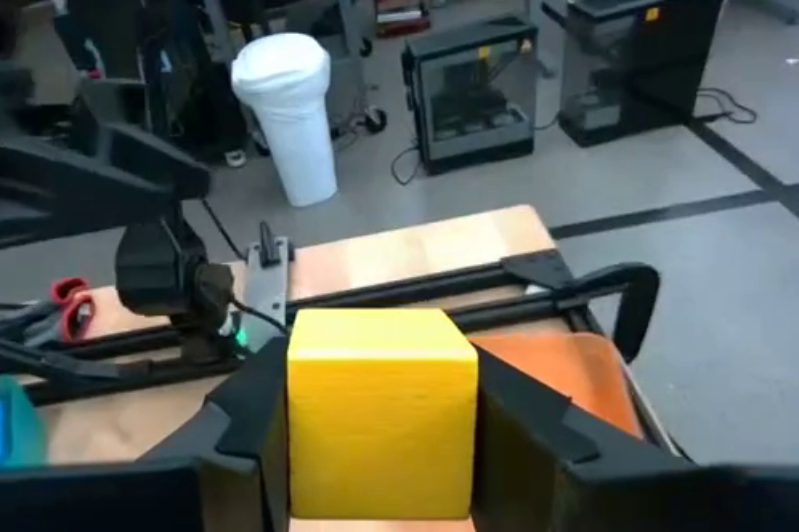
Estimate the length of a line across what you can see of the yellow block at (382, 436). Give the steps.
Actual span ≈ 3.7 cm
Opposite edges: (382, 310), (382, 519)
Apparent span = 519 − 310 = 209 px
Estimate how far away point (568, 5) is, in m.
1.932
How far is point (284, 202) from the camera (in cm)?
233.6
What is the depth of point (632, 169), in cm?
197.1
